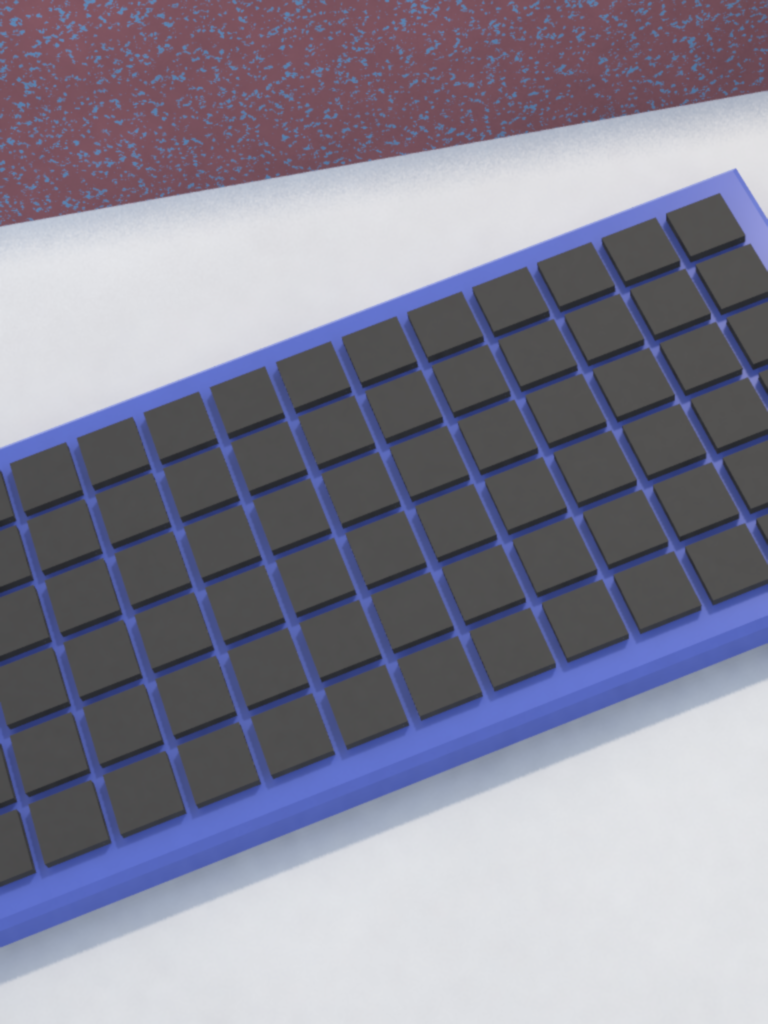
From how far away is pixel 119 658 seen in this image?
0.44m

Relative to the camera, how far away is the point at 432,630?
43.1cm

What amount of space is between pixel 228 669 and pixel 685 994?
0.13m

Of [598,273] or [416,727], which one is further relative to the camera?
[598,273]

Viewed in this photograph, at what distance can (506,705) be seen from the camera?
0.42m

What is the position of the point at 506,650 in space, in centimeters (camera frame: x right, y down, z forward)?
(3.0, 3.3, 42.6)

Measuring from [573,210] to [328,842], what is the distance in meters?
0.20

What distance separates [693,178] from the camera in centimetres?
50.7

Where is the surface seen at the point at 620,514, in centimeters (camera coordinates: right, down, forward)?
(5.9, 0.1, 43.9)

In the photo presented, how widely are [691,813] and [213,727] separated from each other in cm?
11.7

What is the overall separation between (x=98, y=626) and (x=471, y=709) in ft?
0.32

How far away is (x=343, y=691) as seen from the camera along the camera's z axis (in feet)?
1.40

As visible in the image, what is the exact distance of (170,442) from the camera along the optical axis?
467mm

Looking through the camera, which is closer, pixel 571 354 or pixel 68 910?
pixel 68 910

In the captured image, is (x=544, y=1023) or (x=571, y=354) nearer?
(x=544, y=1023)

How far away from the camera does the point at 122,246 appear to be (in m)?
0.52

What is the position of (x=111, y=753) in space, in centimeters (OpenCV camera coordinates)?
(-6.6, 5.8, 42.7)

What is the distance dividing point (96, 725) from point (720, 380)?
0.18m

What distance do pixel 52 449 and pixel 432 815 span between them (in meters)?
0.14

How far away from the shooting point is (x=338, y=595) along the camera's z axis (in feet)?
1.44

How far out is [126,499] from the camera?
1.511 feet
